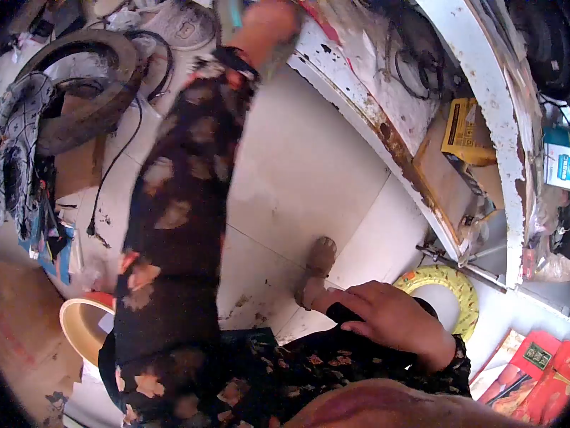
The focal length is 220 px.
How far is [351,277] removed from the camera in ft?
2.603

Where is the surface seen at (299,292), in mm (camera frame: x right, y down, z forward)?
(45, 259, 691)

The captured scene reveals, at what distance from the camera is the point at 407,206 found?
789 millimetres

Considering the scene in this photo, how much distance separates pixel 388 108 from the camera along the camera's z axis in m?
0.400

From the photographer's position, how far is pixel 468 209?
0.586 m

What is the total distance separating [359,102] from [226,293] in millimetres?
630

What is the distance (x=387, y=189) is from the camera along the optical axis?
29.29 inches

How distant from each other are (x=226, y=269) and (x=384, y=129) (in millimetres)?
552

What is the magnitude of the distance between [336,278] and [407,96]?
63.6 cm

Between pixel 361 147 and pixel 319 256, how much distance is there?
0.363 metres

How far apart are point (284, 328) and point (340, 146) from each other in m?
0.672

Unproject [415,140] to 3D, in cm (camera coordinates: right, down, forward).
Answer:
(32.3, -18.1, 45.2)

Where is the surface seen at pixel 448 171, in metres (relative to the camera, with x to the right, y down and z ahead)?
(0.475, -0.119, 0.503)

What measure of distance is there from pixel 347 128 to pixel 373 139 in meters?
0.164

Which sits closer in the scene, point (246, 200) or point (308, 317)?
point (246, 200)

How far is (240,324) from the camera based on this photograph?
0.685 metres

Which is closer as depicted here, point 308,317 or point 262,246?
point 262,246

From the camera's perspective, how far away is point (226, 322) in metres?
0.663

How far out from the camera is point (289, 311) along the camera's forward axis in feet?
2.431

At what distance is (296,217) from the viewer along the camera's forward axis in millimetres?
645
